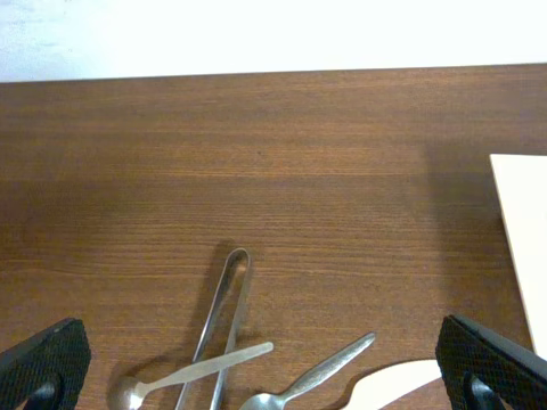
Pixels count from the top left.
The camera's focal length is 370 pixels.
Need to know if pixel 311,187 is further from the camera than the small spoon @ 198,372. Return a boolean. True
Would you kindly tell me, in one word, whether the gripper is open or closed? Open
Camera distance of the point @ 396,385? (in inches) 11.2
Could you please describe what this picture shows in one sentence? A gripper's two dark fingers reach over a dark brown wooden surface holding metal spoons, a pair of metal tongs and a pale utensil, with a white flat object at the right edge.
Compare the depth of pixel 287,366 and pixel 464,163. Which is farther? pixel 464,163
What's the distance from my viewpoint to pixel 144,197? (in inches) 14.7
